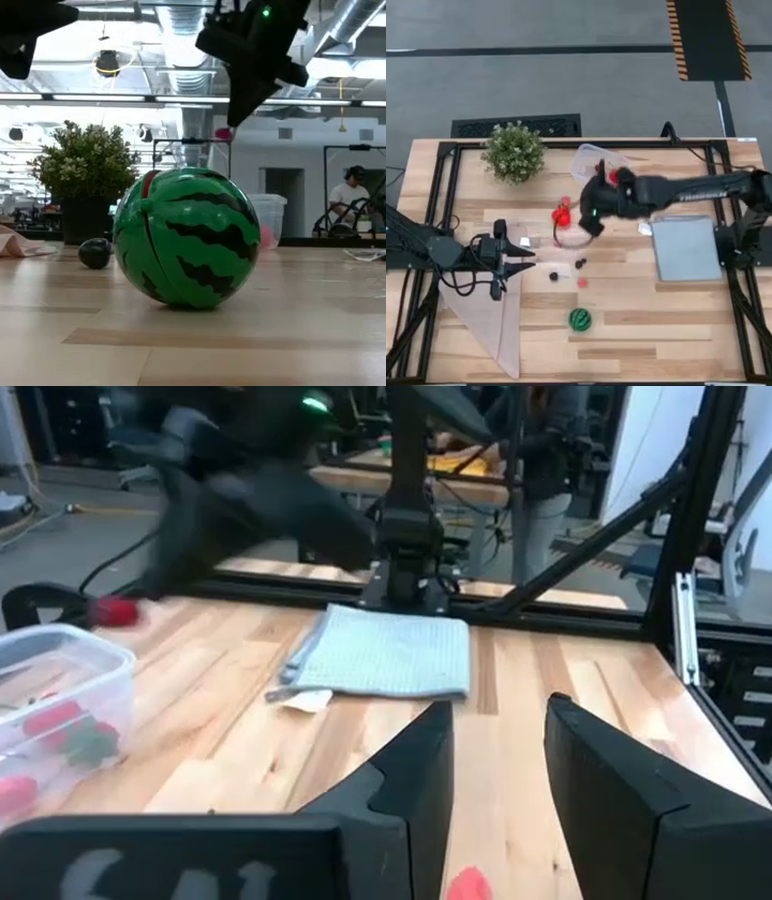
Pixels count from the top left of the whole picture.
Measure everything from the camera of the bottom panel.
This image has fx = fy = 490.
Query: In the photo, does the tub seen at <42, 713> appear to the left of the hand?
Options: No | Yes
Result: Yes
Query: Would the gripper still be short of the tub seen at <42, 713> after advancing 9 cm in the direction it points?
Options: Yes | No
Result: Yes
